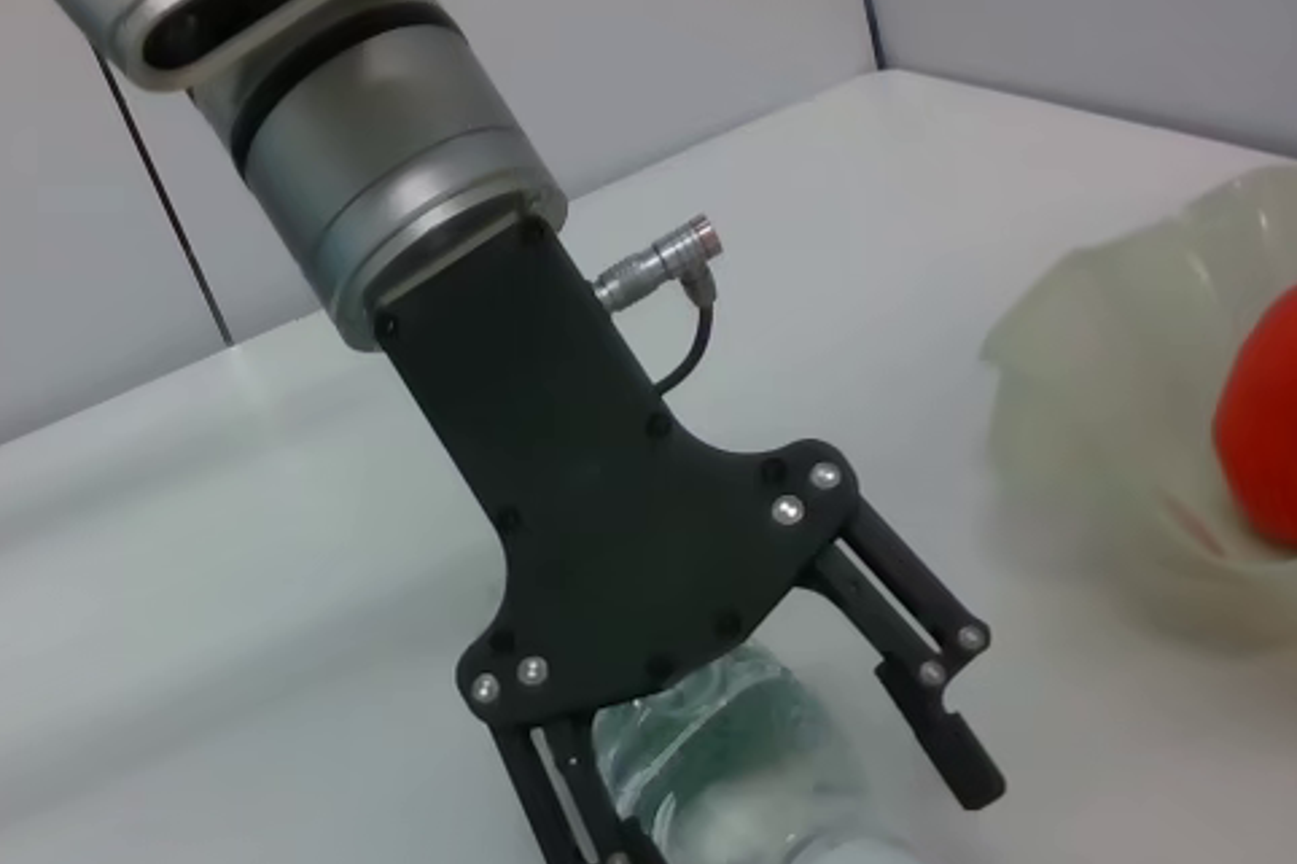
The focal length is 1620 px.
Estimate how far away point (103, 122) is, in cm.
83.8
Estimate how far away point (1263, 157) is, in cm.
66.4
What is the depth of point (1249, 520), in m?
0.447
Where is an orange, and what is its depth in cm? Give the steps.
Pixel: (1282, 415)
Edge pixels: (1271, 305), (1271, 545)
Size in the image = 545 - 305 = 240 px
Physical size ≈ 6.3 cm
Distance from the camera = focal length × physical size / size in the image = 1620 × 6.3 / 240 = 42.5 cm
